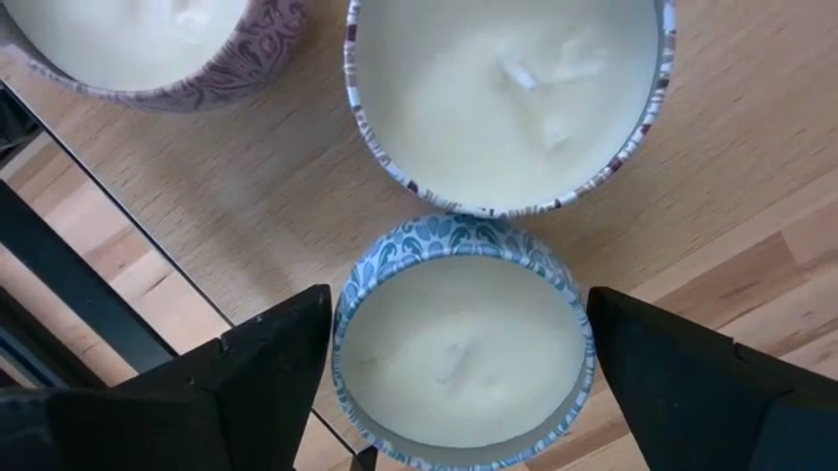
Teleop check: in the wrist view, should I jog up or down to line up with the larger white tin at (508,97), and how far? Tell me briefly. Roughly 2.1 inches up.
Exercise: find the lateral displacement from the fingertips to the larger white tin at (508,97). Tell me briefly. Around 0.3 inches to the right.
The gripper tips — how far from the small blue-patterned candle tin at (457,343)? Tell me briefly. 0.6 inches away.
